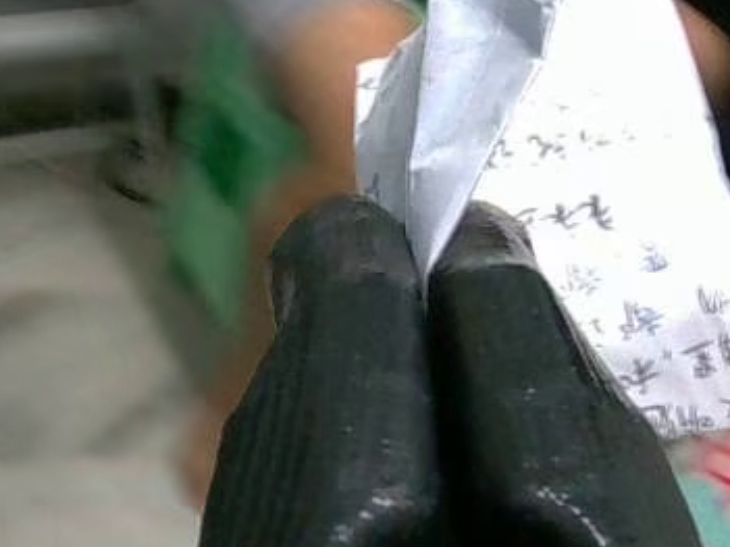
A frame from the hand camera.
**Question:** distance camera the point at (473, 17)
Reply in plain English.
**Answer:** The picture puts the point at (473, 17) at a depth of 3.8 inches.

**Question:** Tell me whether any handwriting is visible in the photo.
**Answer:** Yes, on the paper.

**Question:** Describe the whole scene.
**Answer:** Two dark gripper fingers reach up from the bottom of the view, with a folded piece of paper between their tips. A white sheet covered in handwriting lies to the right. The background on the left is blurry, with a green object, what looks like bare skin and a pale floor.

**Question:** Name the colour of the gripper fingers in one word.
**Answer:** Black

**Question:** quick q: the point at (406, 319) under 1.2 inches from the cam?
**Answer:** no

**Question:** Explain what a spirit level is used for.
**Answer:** A spirit level is used to check whether a surface is perfectly horizontal or vertical.

